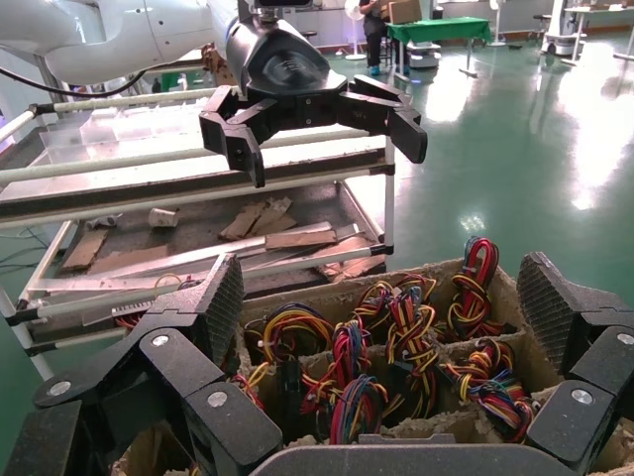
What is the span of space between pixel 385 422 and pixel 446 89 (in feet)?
13.946

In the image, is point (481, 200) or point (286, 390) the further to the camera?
point (481, 200)

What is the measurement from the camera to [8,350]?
155.2cm

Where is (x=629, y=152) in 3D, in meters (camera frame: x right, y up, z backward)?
(2.108, 0.579, -2.747)

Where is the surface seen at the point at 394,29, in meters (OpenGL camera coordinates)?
(0.919, 2.451, -5.030)

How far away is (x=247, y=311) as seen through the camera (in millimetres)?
441

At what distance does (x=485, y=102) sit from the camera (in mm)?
3753

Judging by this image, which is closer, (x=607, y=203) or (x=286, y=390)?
(x=286, y=390)

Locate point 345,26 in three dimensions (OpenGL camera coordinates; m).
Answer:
(0.405, 2.972, -6.070)

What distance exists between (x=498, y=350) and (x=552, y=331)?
0.982 ft

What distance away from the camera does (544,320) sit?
0.123 m

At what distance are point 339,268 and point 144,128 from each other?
73.4 centimetres

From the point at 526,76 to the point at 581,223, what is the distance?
297.3cm

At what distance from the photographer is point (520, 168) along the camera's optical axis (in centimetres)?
263.2

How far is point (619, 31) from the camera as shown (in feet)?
17.686

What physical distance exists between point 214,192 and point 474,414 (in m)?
0.899

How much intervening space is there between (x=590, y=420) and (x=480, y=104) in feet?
13.446

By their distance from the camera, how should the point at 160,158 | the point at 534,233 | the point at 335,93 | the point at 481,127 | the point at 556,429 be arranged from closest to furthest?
the point at 556,429 < the point at 335,93 < the point at 160,158 < the point at 534,233 < the point at 481,127

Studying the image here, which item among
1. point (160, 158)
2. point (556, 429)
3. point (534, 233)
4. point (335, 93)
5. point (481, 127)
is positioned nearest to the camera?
point (556, 429)

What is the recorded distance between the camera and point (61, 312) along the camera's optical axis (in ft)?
3.925

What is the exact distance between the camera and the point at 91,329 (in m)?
1.256

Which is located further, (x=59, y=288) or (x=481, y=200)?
(x=481, y=200)

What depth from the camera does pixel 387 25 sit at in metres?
5.152
